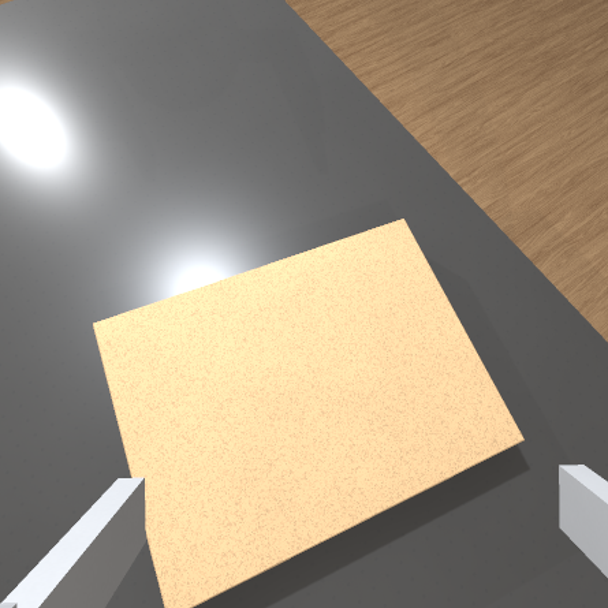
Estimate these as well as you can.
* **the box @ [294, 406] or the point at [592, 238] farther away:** The point at [592, 238]
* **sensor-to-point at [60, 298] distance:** 14.1 inches
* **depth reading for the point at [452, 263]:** 15.2 inches
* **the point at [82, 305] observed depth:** 14.1 inches
